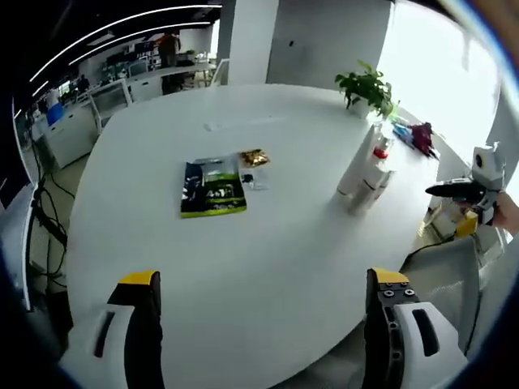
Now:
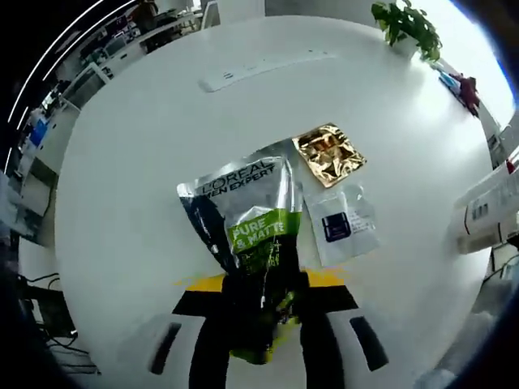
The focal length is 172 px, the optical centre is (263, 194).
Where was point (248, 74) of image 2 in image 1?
[230, 125]
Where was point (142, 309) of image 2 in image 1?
[149, 202]
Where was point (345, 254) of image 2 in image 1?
[250, 188]
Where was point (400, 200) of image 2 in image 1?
[287, 177]
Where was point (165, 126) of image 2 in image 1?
[185, 140]
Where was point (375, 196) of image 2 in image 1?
[271, 173]
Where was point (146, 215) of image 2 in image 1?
[169, 168]
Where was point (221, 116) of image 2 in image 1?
[212, 141]
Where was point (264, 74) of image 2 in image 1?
[238, 126]
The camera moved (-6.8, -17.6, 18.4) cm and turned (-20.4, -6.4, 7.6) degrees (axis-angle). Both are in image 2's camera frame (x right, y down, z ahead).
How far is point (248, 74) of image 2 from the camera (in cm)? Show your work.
In image 1: (230, 125)
Lens distortion: too large to triangulate
Depth ≈ 22.6 cm
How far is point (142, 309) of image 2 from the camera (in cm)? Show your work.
In image 1: (149, 202)
Lens distortion: too large to triangulate
Depth ≈ 10.9 cm
